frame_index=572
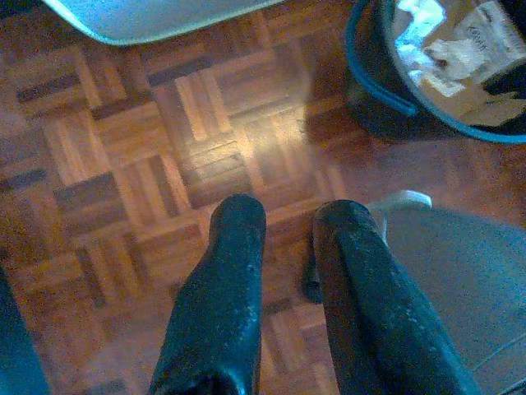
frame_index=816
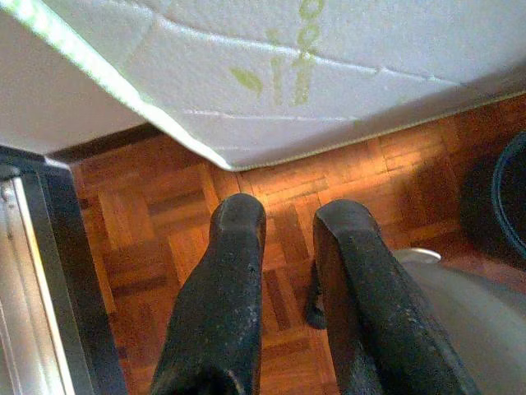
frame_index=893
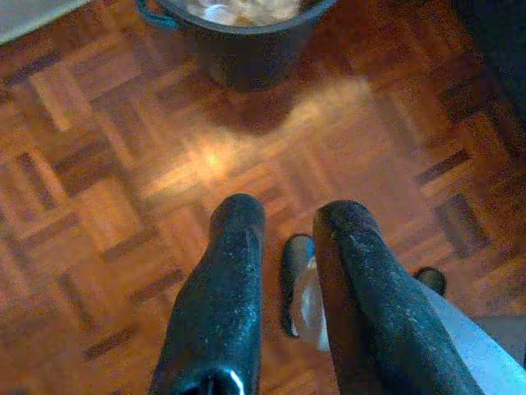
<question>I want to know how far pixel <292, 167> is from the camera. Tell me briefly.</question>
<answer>The distance between the lens and pixel <292, 167> is 638 millimetres.</answer>
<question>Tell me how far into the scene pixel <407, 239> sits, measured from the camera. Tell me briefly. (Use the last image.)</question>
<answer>Pixel <407, 239> sits 642 millimetres from the camera.</answer>
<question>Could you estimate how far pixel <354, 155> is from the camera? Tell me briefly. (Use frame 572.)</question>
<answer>Along the camera's viewing axis, pixel <354, 155> is 609 millimetres out.</answer>
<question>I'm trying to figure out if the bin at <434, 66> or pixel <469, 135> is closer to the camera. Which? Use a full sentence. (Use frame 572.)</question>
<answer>Measured from the camera, the closer of the bin at <434, 66> and pixel <469, 135> is pixel <469, 135>.</answer>
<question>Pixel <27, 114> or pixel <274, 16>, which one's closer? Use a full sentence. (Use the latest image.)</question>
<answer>Checking pixel <274, 16> against pixel <27, 114>, the one with less depth is pixel <274, 16>.</answer>
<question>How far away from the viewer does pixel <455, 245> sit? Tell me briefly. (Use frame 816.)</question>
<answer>The depth at pixel <455, 245> is 639 millimetres.</answer>
